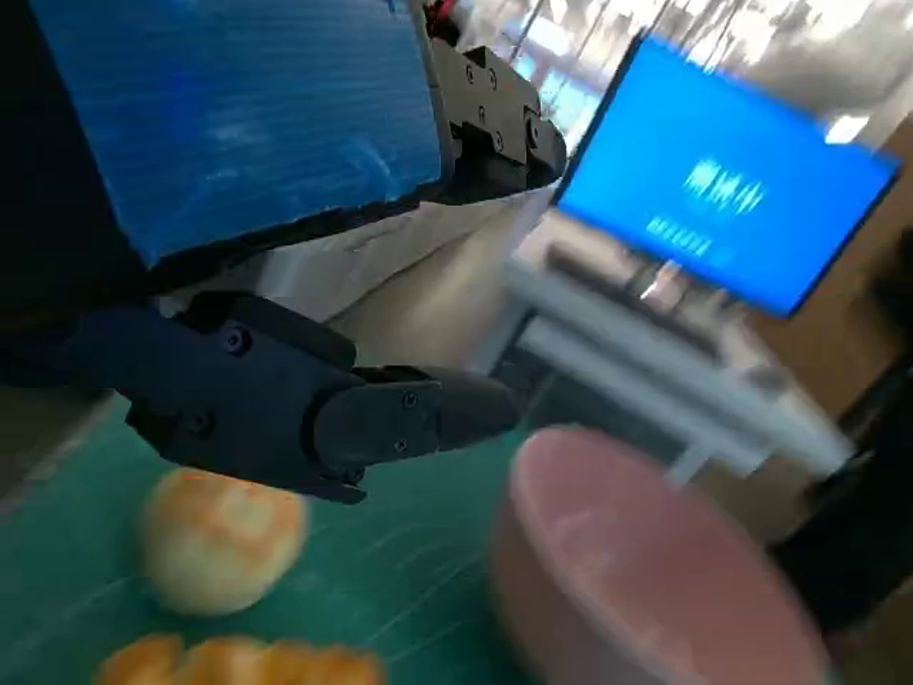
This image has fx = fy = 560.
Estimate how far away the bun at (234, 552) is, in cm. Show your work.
Physical size ≈ 7.0 cm
Edge pixels: (138, 530), (291, 566)
Size in the image = √((291 − 138)² + (566 − 530)²) = 157 px
Distance from the camera = focal length × physical size ÷ size in the image = 560 × 7.0 ÷ 157 = 25.0 cm
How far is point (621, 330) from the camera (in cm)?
95.6
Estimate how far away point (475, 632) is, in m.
0.317
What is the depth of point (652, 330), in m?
1.023
